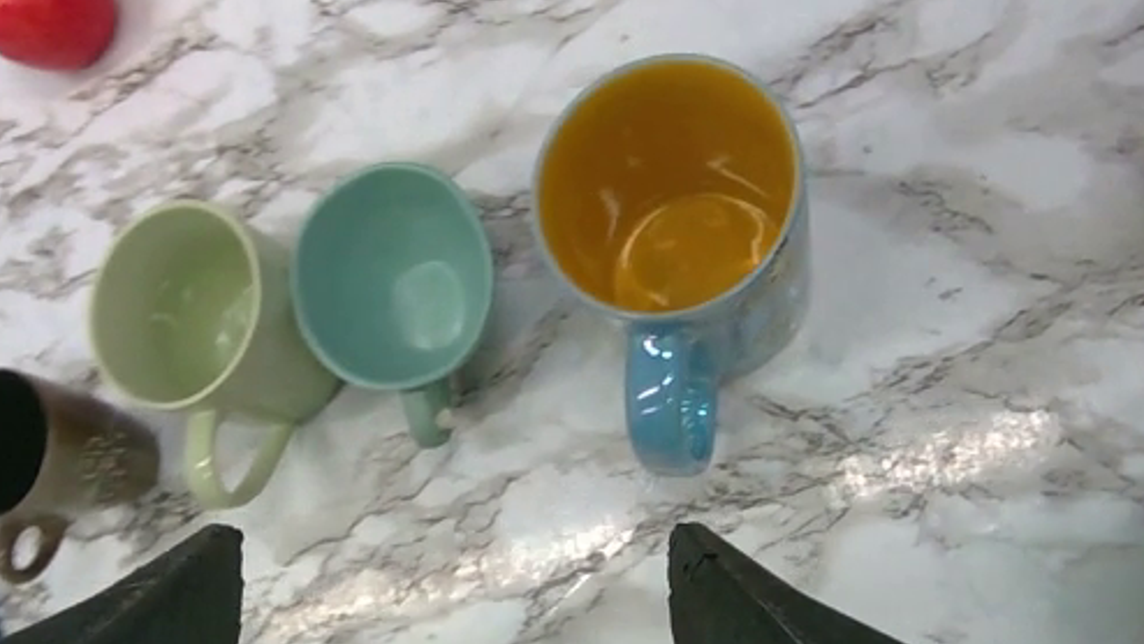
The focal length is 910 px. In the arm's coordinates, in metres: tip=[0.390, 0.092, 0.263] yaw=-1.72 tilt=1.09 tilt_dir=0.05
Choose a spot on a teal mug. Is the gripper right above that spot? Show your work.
Teal mug: at (394, 265)
Going straight down, the gripper lands at: (687, 576)
Error right in the picture ≈ -0.123 m
Error up in the picture ≈ 0.143 m
Picture right, in the arm's axes = (cos(yaw), sin(yaw)) = (cos(-1.72), sin(-1.72)) = (-0.149, -0.989)
Picture up, in the arm's axes = (-sin(yaw), cos(yaw)) = (0.989, -0.149)
Move = error right · picture right + error up · picture up = -0.123 · (-0.149, -0.989) + 0.143 · (0.989, -0.149) = (0.160, 0.100) m
Target = tip + move = (0.390, 0.092) + (0.160, 0.100) = (0.550, 0.192) m
Length of the move = √(0.160² + 0.100²) = 0.189 m
Lined up (within 0.02 m)? 0.189 ≥ 0.02, so no
